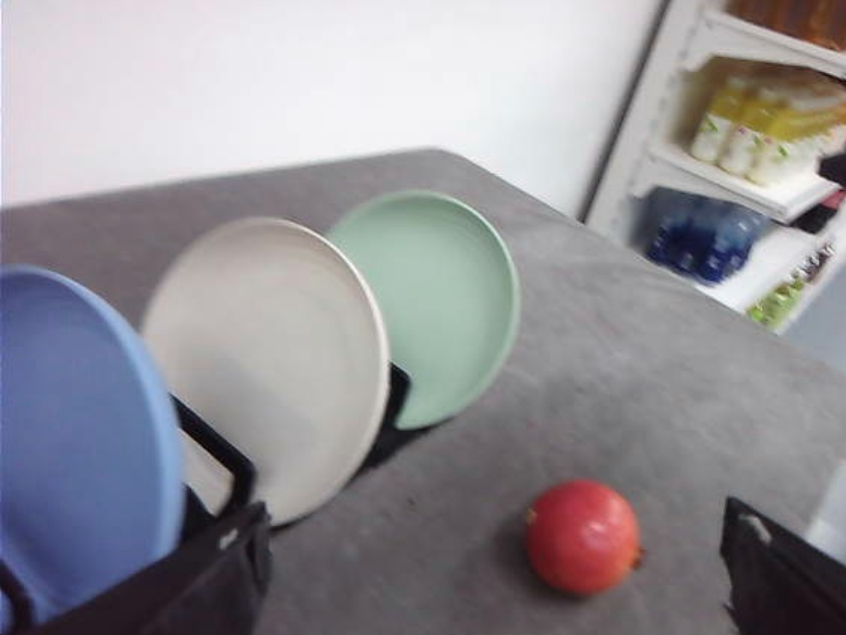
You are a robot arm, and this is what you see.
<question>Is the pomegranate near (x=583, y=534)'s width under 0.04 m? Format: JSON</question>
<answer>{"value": false}</answer>
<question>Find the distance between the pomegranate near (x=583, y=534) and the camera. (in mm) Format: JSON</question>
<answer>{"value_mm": 470}</answer>
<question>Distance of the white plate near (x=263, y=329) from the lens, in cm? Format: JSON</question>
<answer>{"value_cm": 48.4}</answer>
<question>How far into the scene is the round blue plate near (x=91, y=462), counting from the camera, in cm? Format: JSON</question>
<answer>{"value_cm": 36.4}</answer>
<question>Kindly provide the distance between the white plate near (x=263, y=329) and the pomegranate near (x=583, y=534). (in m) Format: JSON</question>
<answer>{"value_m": 0.267}</answer>
